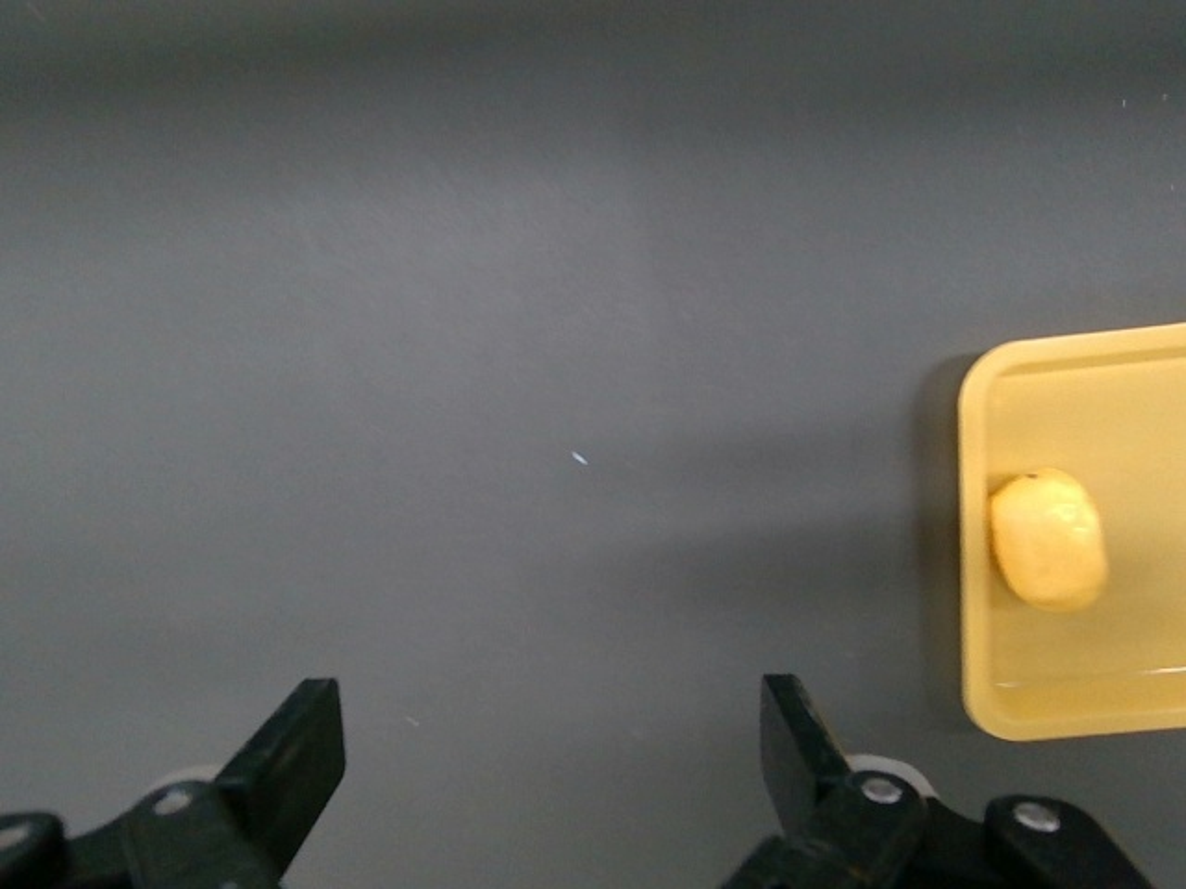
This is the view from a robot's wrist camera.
longest extent of the potato	8.6 cm
the potato z-depth	42.6 cm
